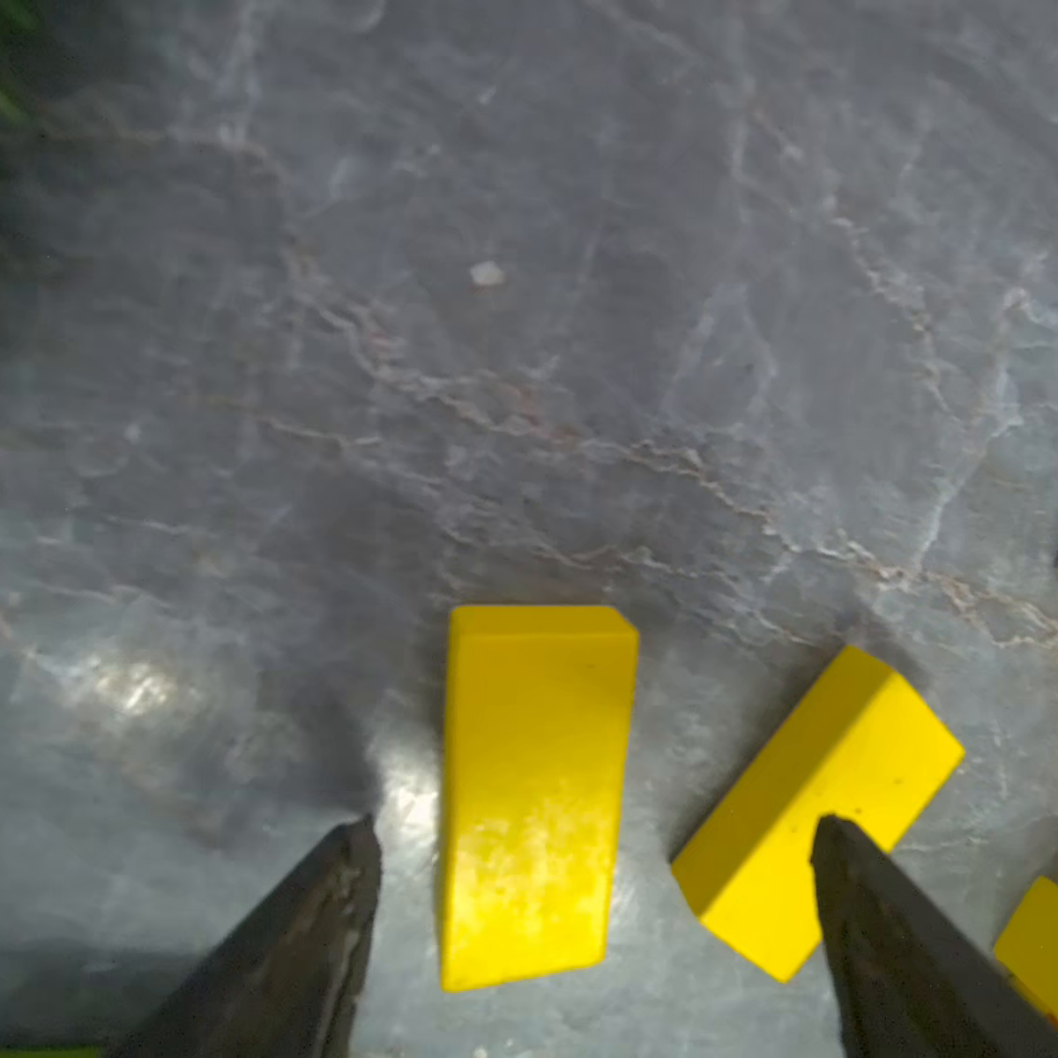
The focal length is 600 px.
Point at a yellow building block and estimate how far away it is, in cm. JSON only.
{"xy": [858, 758], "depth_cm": 12.0}
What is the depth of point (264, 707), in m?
0.100
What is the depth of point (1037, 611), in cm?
14.8
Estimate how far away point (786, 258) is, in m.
0.112
